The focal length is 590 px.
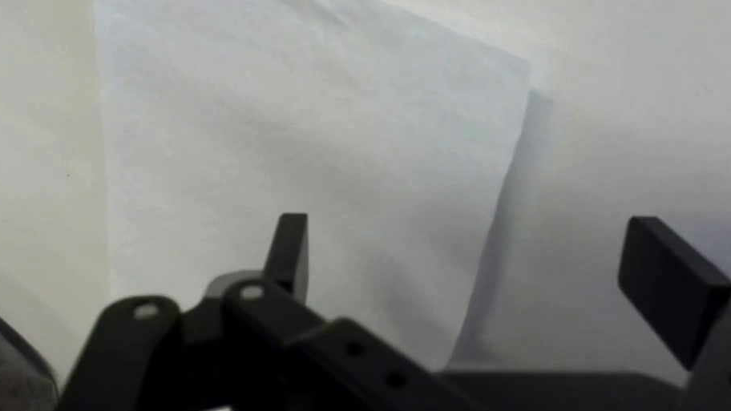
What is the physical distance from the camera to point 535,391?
0.307ft

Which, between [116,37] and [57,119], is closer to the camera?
[116,37]

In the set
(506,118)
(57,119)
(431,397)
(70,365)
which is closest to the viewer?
(431,397)

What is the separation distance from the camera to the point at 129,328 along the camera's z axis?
10.3 cm

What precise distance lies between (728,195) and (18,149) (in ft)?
1.046

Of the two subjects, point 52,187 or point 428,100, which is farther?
point 52,187

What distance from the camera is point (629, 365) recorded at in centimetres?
18.4

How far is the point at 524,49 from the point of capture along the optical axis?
16.5 cm

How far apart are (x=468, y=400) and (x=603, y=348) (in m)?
0.123

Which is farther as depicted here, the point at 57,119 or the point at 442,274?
the point at 57,119

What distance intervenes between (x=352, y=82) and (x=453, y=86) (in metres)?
0.036

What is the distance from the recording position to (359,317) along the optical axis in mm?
231

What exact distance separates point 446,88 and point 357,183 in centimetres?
4.9

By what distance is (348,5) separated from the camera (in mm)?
187

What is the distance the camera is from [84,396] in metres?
0.088

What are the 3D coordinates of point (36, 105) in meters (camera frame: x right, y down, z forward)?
(-0.164, -0.050, 0.287)

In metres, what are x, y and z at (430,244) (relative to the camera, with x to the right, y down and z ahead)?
(0.022, 0.013, 0.203)

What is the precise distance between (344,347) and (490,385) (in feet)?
0.078

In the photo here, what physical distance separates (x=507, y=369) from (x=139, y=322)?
0.140 metres

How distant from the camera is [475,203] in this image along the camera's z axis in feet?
0.621

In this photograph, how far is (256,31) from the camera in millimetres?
207

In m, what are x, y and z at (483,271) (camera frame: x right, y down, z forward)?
(0.039, 0.022, 0.197)

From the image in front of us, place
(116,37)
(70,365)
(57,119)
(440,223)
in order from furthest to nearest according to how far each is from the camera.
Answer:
(70,365), (57,119), (116,37), (440,223)
